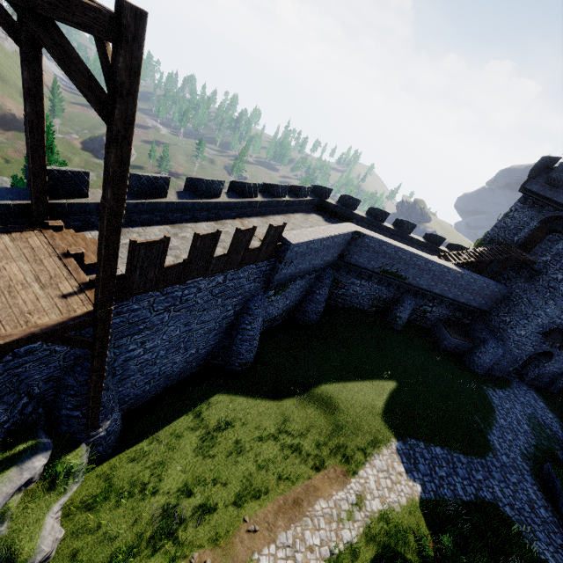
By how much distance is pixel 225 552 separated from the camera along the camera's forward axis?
949 centimetres

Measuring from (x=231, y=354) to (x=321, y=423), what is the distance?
253 inches

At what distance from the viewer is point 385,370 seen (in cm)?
2008

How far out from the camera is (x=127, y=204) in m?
10.7

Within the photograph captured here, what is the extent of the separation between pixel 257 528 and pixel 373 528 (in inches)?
196

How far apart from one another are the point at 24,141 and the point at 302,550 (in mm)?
92902

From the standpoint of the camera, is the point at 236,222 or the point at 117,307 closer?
the point at 117,307

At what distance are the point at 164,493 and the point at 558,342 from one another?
30813mm

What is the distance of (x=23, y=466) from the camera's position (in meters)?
7.88

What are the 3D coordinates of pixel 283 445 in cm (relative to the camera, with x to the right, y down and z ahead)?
(11, 820, 1408)

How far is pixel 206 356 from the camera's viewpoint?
1650cm

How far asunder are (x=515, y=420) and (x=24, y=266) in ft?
101

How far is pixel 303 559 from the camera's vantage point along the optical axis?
32.5 ft

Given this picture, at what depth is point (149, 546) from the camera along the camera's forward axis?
30.2ft

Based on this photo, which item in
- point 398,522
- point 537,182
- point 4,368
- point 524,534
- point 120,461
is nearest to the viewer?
point 4,368

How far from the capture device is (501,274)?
2634cm

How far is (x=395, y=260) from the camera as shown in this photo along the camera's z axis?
72.1 feet

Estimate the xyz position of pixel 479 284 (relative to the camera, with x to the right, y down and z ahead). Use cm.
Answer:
(1703, 26, 2417)

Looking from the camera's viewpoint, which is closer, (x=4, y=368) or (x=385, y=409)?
(x=4, y=368)

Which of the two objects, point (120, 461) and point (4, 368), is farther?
point (120, 461)

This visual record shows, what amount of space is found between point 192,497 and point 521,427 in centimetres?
2433

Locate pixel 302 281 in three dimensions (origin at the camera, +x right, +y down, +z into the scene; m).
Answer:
(1.50, 0.03, 20.36)

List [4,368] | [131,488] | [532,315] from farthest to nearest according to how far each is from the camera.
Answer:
[532,315] → [131,488] → [4,368]
